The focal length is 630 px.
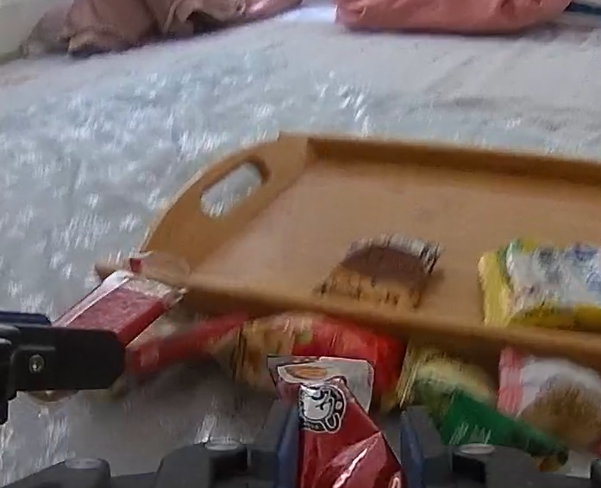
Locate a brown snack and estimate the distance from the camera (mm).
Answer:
(384,274), 342 mm

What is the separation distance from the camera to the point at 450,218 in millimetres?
426

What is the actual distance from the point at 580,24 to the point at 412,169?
94.4 cm

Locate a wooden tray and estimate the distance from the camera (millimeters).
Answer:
[531,178], 474 millimeters

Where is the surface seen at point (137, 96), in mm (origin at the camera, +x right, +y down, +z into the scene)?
(-222, -199, 841)

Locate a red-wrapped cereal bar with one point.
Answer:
(122, 304)

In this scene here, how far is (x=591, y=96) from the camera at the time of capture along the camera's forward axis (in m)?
0.73

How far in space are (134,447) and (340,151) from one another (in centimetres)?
34.0

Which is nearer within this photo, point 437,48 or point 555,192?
point 555,192

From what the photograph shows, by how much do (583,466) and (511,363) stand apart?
0.188 ft

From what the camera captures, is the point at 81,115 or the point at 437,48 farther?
the point at 437,48

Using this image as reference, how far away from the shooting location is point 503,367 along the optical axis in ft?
0.86

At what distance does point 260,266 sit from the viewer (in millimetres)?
390

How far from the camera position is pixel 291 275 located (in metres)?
0.38

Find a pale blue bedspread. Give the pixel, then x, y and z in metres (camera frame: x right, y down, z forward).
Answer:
[13, 162], at (-0.316, -0.090, 0.655)

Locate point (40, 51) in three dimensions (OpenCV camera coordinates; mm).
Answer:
(-679, -498, 1526)

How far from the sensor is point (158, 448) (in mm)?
263

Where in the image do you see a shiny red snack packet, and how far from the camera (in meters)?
(342, 472), 0.125 meters

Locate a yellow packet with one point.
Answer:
[561,285]

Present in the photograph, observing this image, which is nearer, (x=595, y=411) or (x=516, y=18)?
(x=595, y=411)

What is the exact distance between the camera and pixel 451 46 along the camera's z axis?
3.444 ft

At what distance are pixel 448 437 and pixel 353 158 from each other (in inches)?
13.86

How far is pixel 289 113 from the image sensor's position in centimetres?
70.1
